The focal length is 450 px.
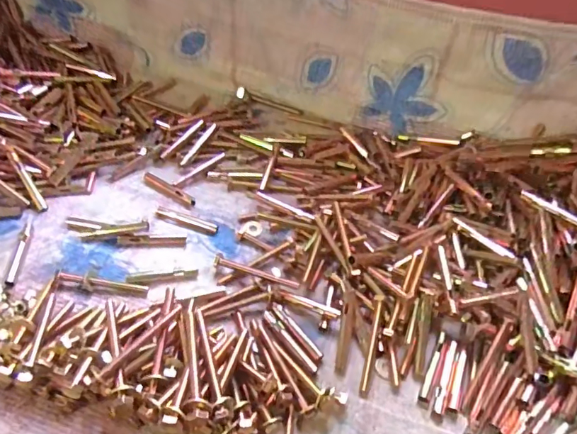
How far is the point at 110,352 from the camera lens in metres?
0.396

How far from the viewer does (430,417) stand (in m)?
0.444

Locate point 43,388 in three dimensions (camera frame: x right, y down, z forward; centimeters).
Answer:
(-23.1, 16.1, 39.3)

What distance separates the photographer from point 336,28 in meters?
0.662

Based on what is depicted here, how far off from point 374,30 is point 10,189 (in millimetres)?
521

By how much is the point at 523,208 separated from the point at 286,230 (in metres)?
0.284

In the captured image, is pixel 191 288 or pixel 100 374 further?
pixel 191 288

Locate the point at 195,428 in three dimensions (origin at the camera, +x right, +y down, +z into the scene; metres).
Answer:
(-0.077, 0.175, 0.352)

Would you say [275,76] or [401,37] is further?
[275,76]

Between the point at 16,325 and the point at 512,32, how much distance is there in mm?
648

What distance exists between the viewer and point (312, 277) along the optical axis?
1.775 ft

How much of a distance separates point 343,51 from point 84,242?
1.455 feet

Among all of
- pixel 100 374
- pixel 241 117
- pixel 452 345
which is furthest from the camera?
pixel 241 117

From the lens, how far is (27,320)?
1.446 feet

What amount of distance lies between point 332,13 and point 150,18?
0.982 feet

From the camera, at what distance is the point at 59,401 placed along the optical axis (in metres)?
0.397

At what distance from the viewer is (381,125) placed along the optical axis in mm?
727

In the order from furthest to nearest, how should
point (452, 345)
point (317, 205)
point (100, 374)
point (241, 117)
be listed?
point (241, 117) > point (317, 205) > point (452, 345) > point (100, 374)

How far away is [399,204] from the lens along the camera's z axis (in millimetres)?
615

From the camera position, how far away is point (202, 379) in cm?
38.3

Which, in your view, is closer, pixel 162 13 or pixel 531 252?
pixel 531 252

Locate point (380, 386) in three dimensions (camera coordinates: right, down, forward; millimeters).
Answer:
(94, 176, 462)

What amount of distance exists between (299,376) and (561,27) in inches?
19.50
